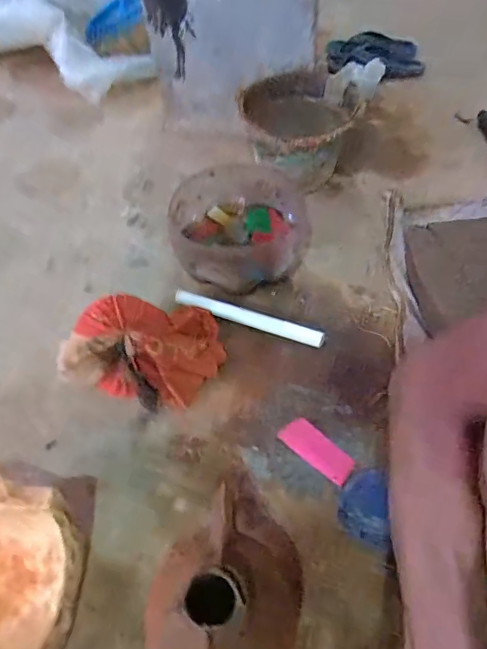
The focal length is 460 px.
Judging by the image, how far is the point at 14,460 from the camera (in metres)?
0.665

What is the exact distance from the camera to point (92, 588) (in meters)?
0.562

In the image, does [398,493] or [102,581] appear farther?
[102,581]

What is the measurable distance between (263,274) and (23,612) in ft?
1.803

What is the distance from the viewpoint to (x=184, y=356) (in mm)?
690

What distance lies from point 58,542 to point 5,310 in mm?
454

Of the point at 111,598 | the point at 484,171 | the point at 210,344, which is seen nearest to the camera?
the point at 111,598

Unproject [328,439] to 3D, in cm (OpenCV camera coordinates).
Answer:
(12.0, 16.2, 65.3)

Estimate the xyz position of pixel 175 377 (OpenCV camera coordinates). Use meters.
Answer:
(-0.101, 0.079, 0.690)

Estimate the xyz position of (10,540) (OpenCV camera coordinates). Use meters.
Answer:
(-0.281, 0.262, 0.559)

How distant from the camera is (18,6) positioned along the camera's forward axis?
49.20 inches

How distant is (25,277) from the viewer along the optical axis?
862 mm

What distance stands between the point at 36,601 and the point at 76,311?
1.543 feet

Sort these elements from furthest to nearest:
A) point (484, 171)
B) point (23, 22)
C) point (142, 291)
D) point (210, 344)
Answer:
point (23, 22) > point (484, 171) > point (142, 291) > point (210, 344)

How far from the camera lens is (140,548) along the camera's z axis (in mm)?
599

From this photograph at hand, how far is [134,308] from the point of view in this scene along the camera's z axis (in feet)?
2.381

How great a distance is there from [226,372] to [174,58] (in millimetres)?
771

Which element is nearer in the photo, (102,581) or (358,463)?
(102,581)

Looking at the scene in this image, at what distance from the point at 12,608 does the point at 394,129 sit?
1.191m

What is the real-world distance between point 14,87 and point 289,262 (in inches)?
43.70

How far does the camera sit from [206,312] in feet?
2.554

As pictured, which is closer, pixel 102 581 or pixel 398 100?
pixel 102 581

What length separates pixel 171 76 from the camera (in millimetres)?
1090
